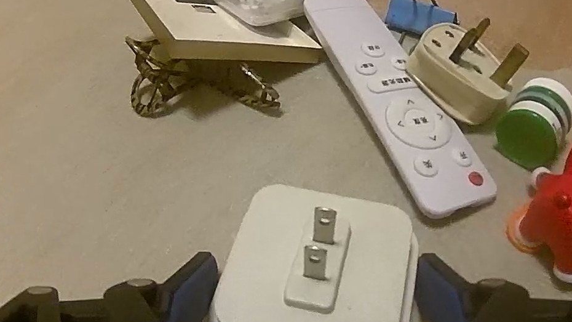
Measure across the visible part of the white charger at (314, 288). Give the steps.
Physical span ≈ 5.9 cm
Endpoints: (223, 271), (411, 306)
Span in pixels = √((411 - 223)² + (306 - 271)²) = 191 px
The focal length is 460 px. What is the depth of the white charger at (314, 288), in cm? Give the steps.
Distance from the camera = focal length × physical span / span in pixels = 460 × 5.9 / 191 = 14.2 cm
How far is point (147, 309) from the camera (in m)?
0.086
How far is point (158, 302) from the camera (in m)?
0.103
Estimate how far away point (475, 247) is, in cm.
17.1
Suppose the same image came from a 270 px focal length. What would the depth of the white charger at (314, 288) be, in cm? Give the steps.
Distance from the camera = focal length × physical span / span in pixels = 270 × 5.9 / 191 = 8.3 cm
